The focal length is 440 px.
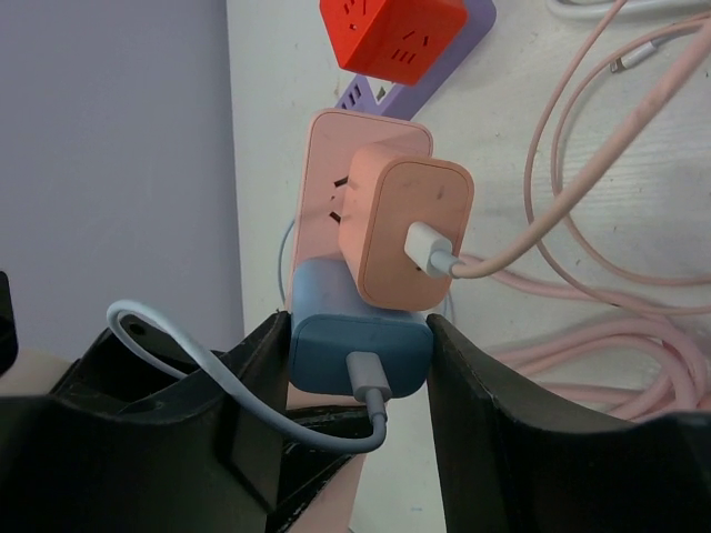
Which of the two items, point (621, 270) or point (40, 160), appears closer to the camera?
point (621, 270)

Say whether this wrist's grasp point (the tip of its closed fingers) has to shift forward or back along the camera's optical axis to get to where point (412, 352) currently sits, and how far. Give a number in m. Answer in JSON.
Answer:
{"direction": "back", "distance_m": 0.023}

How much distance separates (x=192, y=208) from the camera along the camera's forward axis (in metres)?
0.674

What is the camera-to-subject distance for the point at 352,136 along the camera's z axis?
148 millimetres

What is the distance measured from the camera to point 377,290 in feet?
0.410

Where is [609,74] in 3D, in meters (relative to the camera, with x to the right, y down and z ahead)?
(0.127, -0.103, 0.224)

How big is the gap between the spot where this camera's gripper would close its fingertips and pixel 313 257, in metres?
0.031

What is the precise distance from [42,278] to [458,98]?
0.568m

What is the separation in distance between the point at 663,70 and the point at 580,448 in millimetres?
229

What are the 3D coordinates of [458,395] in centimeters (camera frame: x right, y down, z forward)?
(2.0, 2.6, 9.4)

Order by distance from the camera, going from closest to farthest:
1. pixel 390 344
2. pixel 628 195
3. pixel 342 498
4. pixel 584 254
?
pixel 390 344, pixel 342 498, pixel 628 195, pixel 584 254

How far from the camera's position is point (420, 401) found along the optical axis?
0.367 metres

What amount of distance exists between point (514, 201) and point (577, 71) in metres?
0.079

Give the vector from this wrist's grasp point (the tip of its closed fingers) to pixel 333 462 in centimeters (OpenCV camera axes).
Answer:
(-1.1, 6.1, 3.1)

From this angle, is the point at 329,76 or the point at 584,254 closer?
the point at 584,254

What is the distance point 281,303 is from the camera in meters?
0.574

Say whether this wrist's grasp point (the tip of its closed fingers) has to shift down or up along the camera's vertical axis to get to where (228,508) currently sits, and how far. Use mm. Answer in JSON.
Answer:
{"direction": "down", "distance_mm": 24}

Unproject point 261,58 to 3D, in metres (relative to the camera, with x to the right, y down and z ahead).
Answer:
(-0.134, -0.280, 0.564)

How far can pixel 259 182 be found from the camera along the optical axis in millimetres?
600

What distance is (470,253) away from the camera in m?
0.309

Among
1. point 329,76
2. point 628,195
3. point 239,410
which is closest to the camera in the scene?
point 239,410

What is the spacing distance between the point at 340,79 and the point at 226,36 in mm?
379

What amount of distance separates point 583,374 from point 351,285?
0.581 ft

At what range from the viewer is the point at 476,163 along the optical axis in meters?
0.299

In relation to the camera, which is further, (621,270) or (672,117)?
(621,270)

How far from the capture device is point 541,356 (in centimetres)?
26.4

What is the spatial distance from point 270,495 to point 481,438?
60 millimetres
